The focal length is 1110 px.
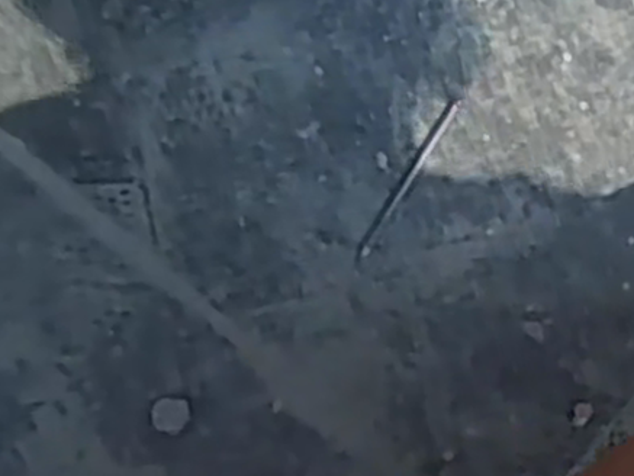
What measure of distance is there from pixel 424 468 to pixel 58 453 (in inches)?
6.02

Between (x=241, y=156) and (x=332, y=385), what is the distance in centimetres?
10.0

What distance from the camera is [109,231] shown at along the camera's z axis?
1.542ft

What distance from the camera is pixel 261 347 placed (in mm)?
458

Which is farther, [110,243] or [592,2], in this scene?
[110,243]

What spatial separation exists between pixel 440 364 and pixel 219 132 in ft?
0.426

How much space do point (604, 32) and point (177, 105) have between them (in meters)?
0.176

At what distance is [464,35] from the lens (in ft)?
1.425

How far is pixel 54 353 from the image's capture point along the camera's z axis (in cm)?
47.5

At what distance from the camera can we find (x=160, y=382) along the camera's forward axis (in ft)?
1.521

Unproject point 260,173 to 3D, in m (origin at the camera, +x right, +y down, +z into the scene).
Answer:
(-0.023, -0.026, 0.452)

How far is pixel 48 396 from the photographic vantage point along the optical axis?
1.559ft

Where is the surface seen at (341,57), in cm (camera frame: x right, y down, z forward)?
(1.0, -7.3, 44.6)

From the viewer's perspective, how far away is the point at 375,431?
1.461 feet

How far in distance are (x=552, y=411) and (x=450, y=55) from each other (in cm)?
14.6

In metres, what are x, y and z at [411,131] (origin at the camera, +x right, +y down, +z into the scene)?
(0.038, -0.043, 0.440)

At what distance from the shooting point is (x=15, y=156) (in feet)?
1.564

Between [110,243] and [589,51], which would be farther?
[110,243]

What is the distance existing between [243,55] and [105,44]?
6.0 centimetres

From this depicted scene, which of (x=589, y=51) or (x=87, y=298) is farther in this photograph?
(x=87, y=298)

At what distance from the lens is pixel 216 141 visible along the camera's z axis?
1.495ft
